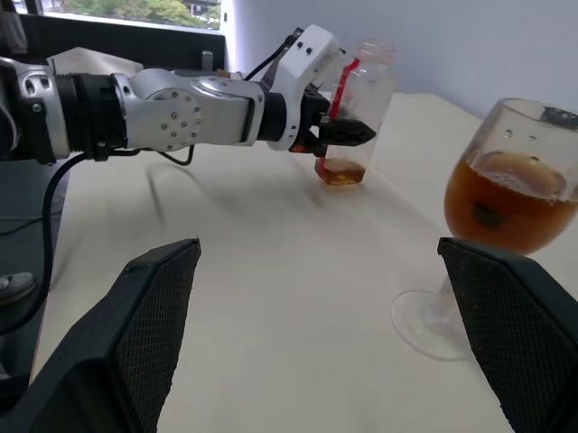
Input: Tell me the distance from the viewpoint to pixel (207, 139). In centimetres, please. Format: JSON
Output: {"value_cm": 33.6}
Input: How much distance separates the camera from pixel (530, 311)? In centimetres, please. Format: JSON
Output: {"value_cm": 6.7}
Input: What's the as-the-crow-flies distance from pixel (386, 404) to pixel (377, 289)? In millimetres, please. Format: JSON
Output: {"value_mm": 100}
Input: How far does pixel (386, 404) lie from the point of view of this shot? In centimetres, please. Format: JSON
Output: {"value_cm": 22.6}
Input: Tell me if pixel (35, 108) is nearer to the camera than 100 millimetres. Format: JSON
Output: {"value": false}
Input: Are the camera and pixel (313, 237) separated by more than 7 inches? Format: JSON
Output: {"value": true}
